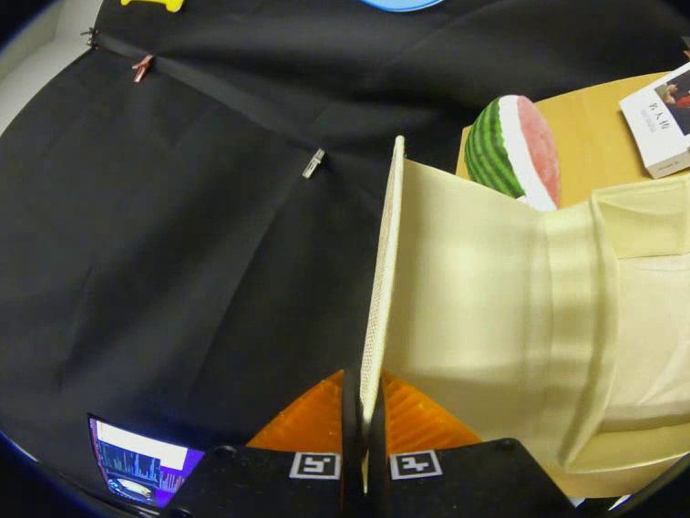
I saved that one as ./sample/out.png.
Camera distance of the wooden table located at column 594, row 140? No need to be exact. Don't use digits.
Three hundred forty-seven millimetres
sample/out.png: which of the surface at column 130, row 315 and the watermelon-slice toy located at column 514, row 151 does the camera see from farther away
The surface at column 130, row 315
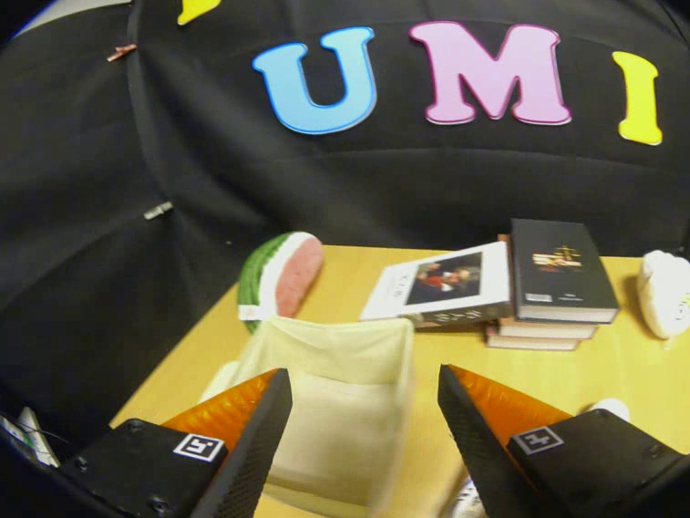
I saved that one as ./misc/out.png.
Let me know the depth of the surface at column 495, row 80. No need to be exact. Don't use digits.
Five hundred six millimetres
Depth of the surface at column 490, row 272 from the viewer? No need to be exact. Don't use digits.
Four hundred fifty-one millimetres
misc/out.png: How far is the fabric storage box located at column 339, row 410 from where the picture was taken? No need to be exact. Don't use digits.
Four hundred ten millimetres
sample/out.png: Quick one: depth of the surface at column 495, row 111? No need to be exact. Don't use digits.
Four hundred five millimetres
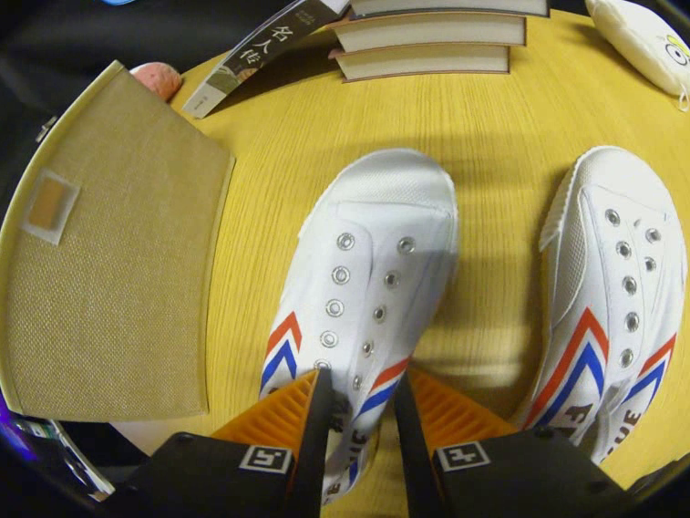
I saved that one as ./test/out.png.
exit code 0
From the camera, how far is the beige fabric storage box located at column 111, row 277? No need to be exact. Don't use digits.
One hundred forty-one millimetres
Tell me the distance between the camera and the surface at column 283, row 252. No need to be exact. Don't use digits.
Two hundred twenty-one millimetres
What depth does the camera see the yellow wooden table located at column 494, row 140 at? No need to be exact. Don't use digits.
One hundred eighty-four millimetres
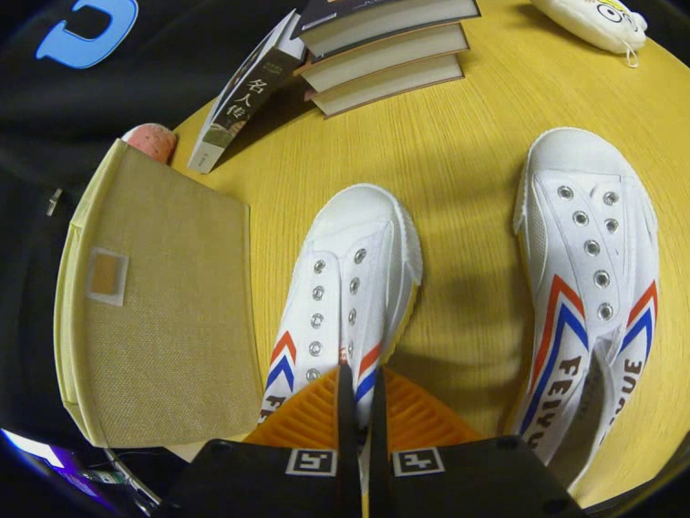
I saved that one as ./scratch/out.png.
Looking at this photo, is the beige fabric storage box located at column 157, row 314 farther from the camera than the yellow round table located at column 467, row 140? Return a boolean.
False
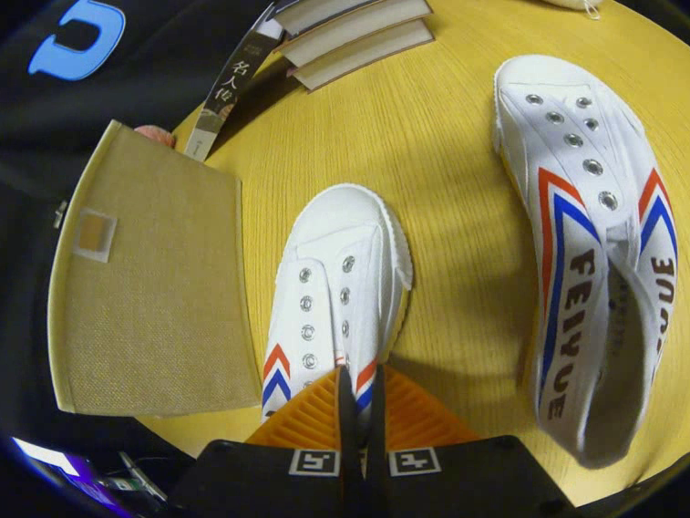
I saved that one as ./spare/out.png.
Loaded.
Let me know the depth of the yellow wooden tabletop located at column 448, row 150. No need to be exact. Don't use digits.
One hundred ninety-two millimetres
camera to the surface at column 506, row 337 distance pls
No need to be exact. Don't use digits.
One hundred forty-four millimetres
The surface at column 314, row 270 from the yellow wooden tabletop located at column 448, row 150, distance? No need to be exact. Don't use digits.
One hundred thirty-four millimetres
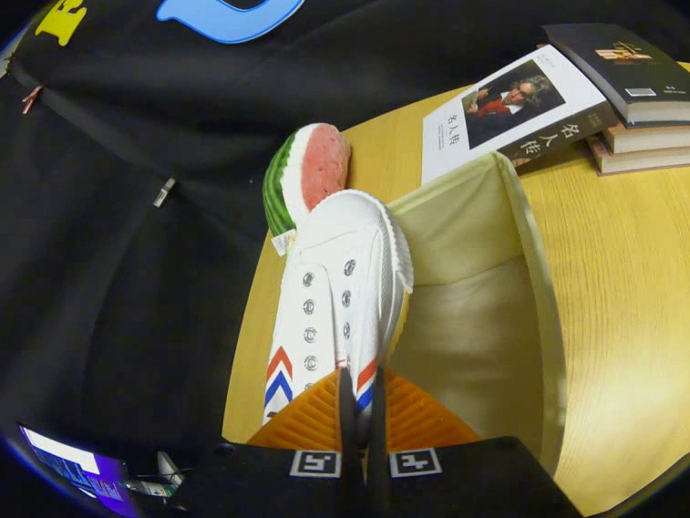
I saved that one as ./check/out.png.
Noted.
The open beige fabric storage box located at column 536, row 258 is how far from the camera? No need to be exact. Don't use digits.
One hundred twenty-seven millimetres
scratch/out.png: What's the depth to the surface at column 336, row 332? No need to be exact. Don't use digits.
One hundred fifty-eight millimetres
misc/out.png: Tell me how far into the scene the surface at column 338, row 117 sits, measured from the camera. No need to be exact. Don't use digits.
Six hundred eighty-six millimetres
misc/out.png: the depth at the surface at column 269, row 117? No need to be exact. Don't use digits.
Seven hundred thirty-four millimetres
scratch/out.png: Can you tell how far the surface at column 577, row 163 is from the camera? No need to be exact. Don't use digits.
One hundred twenty-six millimetres
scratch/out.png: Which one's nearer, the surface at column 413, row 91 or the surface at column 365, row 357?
The surface at column 365, row 357
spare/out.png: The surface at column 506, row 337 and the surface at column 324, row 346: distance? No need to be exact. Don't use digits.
One hundred millimetres
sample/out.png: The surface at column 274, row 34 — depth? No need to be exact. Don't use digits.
Five hundred twenty-five millimetres
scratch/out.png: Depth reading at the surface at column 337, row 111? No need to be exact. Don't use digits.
Three hundred three millimetres
